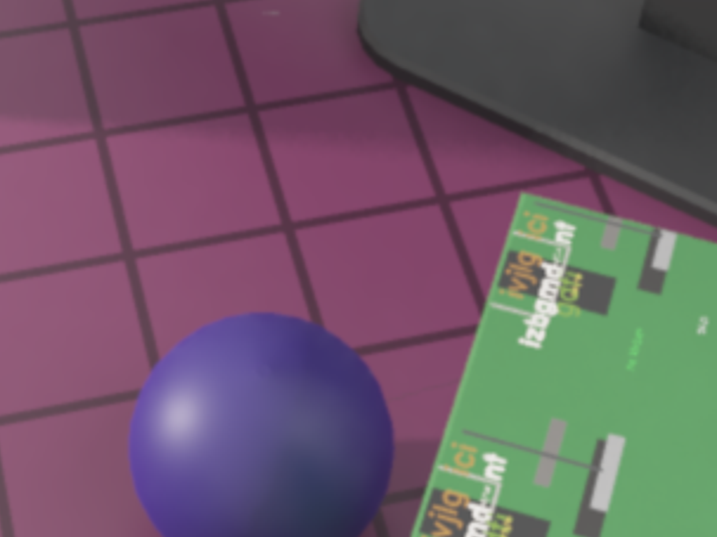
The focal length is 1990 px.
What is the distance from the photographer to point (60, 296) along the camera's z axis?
1.869 ft

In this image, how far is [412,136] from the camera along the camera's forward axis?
61.3 cm

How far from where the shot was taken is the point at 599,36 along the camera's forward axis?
0.63 m

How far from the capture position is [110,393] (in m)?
0.55

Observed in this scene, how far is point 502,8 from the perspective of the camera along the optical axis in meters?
0.63
